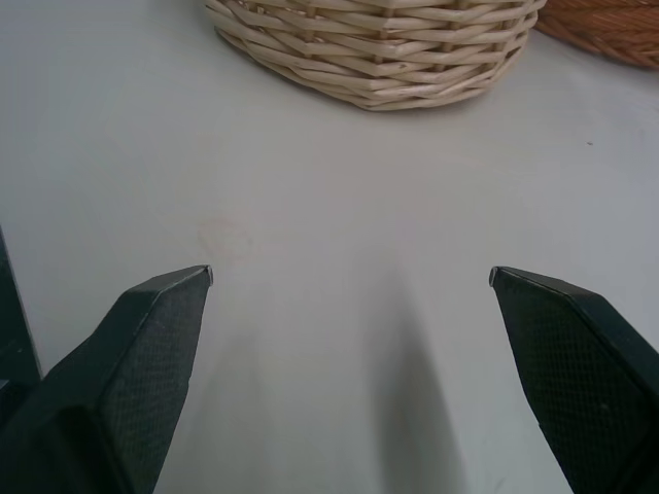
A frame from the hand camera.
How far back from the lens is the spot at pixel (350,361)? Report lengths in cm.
12.4 centimeters
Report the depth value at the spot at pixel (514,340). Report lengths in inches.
3.6 inches
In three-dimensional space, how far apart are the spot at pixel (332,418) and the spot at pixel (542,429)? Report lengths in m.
0.055 meters
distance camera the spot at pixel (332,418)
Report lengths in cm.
11.3 centimeters
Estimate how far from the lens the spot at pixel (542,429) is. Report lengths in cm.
7.8 centimeters
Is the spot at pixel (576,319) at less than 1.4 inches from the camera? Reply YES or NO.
NO
